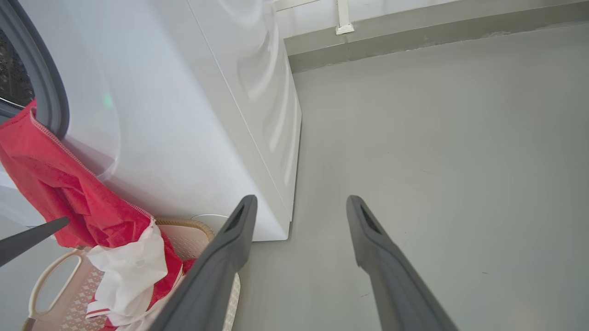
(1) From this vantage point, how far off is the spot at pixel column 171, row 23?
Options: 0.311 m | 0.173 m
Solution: 0.173 m
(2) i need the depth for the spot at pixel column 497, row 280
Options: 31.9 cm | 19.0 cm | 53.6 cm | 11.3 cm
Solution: 31.9 cm
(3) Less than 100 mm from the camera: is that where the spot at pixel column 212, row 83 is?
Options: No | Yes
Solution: No
